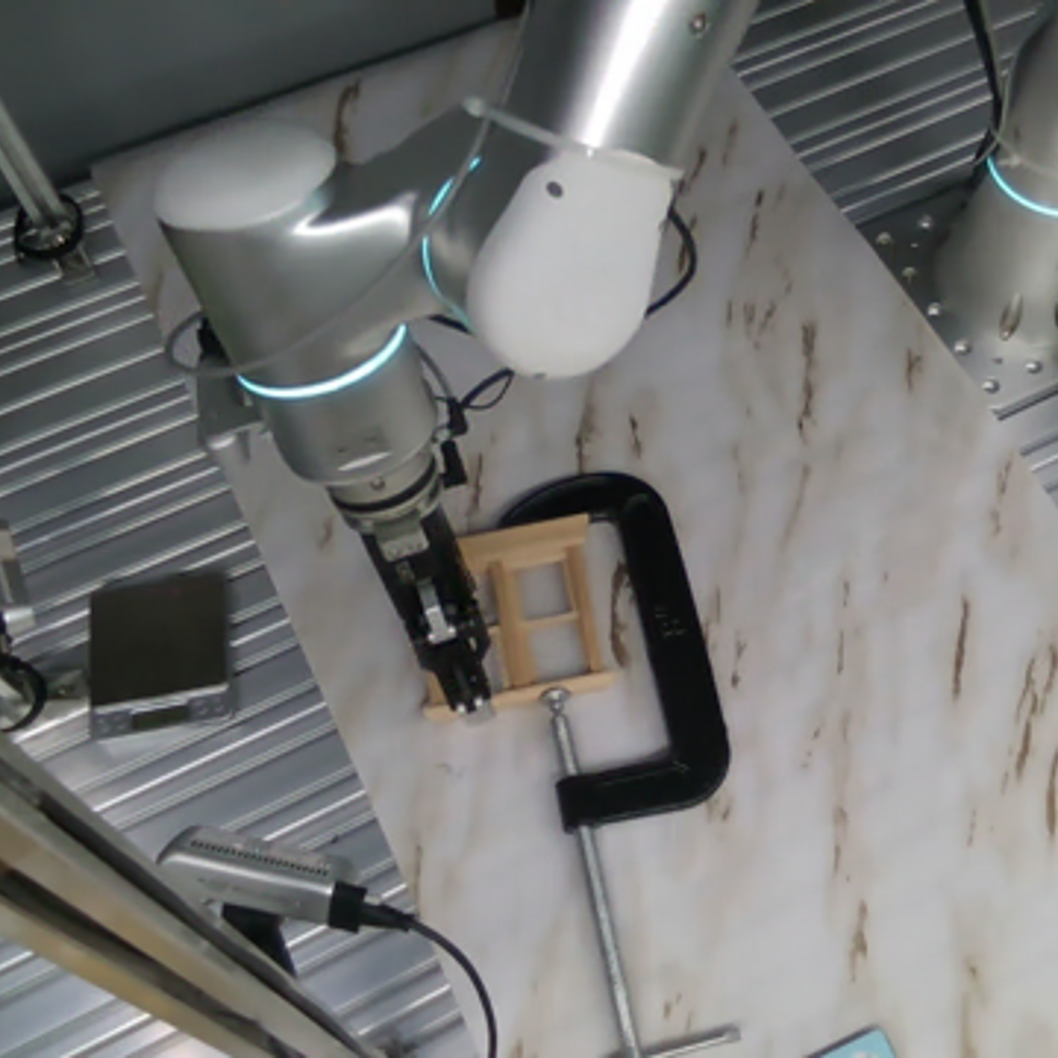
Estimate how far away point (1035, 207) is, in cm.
107.7
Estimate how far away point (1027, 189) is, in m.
1.069
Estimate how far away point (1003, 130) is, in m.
1.058
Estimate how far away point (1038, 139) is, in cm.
102.4
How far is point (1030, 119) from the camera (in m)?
1.019
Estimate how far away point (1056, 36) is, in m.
0.959
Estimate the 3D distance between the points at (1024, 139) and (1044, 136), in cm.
2.2
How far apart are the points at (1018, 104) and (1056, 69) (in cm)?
5.5
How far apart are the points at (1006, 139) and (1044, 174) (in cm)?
4.2
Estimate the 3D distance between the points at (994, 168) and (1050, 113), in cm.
9.5
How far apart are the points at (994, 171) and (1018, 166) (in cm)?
3.5
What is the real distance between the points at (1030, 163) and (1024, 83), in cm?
6.3
